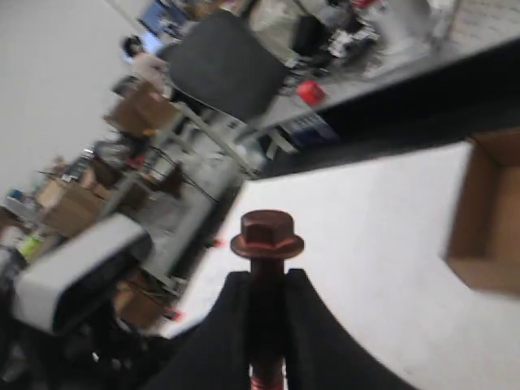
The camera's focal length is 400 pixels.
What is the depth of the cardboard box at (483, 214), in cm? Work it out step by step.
Physical size ≈ 16.3 cm
Endpoints: (483, 135), (483, 288)
Size in pixels = 288 − 135 = 153 px
Distance from the camera = focal length × physical size / size in pixels = 400 × 16.3 / 153 = 42.6 cm
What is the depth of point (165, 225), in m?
2.120
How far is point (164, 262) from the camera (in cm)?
196.6
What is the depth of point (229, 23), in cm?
149.9
